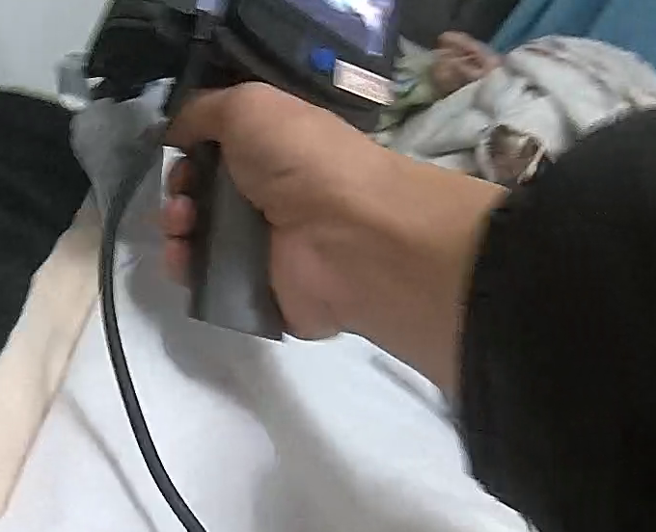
How much more depth does the spot at pixel x=445, y=499 have than the spot at pixel x=112, y=369?
Answer: ~45 mm
How much more depth does the spot at pixel x=253, y=436 have than the spot at pixel x=309, y=232?
Answer: ~65 mm
How much more depth does the spot at pixel x=39, y=232 have than the spot at pixel x=36, y=342?
Answer: ~68 mm
How far apart are the spot at pixel x=466, y=9 and the spot at pixel x=112, y=369 in real space, point to point?
Answer: ~1685 mm
How far back from the lens is the spot at pixel x=466, y=9?
Answer: ~1747 mm
How far apart are the spot at pixel x=39, y=232 and the spot at pixel x=253, y=436 in real space, point to point?
Answer: ~149 mm
If you measured straight from the spot at pixel x=36, y=342 to the spot at pixel x=445, y=499 with a ruler, what would you get?
Answer: ~199 mm
